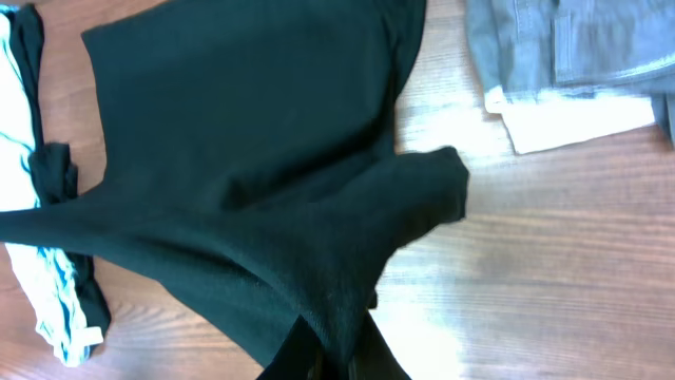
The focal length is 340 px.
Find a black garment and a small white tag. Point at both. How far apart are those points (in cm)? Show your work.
Black garment: pixel (268, 148), depth ≈ 44.0 cm
Small white tag: pixel (88, 337), depth ≈ 59.4 cm
Gap in the image plane ≈ 46.8 cm
Depth gap = 59.4 - 44.0 = 15.4 cm
Distance = √(gap in the image plane² + depth gap²) = √(46.8² + 15.4²) = 49.3 cm
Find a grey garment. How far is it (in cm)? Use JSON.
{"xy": [575, 48], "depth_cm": 24.5}
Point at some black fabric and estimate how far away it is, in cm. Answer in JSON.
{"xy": [53, 168], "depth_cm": 59.9}
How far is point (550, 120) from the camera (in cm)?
31.6
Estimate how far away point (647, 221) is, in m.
0.315
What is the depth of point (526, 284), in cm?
35.4
